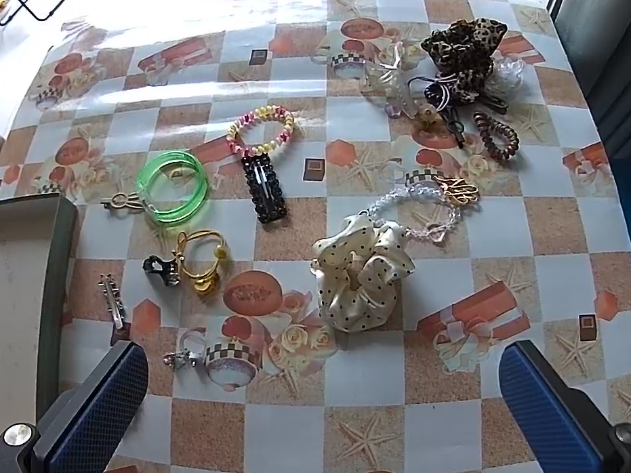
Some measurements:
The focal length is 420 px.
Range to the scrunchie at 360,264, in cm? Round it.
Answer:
33 cm.
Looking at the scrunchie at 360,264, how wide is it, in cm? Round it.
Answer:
8 cm.
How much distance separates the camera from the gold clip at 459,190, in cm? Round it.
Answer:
39 cm.
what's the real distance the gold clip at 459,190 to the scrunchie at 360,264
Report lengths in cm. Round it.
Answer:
13 cm.
